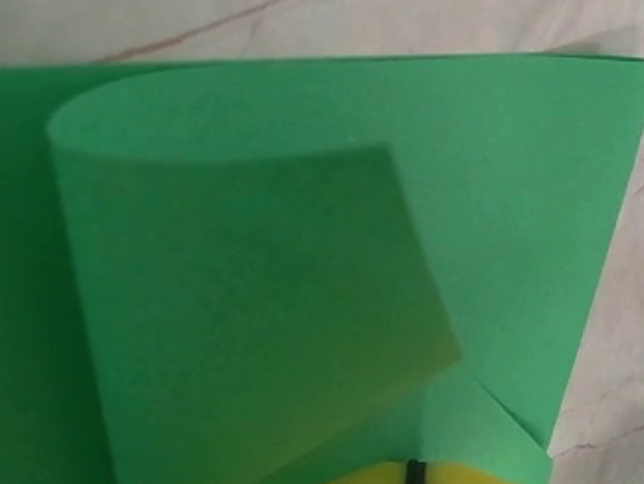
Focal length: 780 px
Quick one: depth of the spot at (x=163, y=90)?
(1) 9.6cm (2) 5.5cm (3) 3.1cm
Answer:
(2)
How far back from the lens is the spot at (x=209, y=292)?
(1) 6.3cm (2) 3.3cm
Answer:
(1)
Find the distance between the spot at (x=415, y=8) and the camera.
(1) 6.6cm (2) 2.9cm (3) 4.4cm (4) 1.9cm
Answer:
(1)
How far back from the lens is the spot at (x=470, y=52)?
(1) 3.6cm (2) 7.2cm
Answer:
(2)
